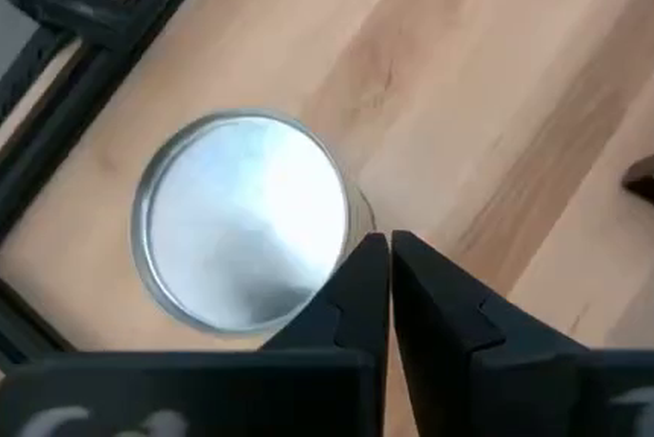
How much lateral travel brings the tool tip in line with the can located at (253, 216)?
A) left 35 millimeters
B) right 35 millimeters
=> A)
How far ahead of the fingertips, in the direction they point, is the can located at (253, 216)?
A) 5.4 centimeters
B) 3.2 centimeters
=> B)
